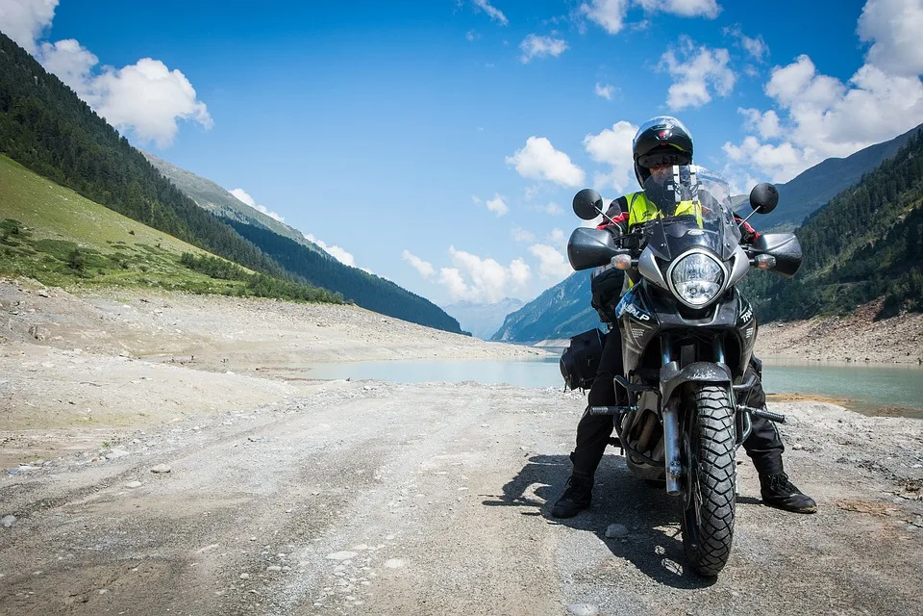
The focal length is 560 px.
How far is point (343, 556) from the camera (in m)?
3.398
